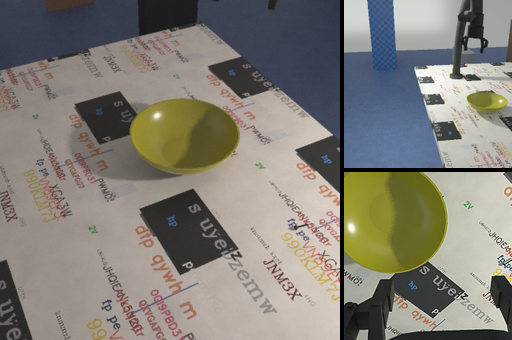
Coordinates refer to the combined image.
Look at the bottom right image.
Operator: At what distance from the camera does the bolt at 507,262 appear in centimeters? Number only.
Robot: 47.4
Operator: At what distance from the camera does the bowl at 388,218 appear in centimeters? Number only.
Robot: 42.8
Operator: At what distance from the camera does the surface at 453,290 appear in centimeters? Number only.
Robot: 50.7
Operator: At what distance from the camera does the surface at 460,282 appear in centimeters? Number only.
Robot: 49.8
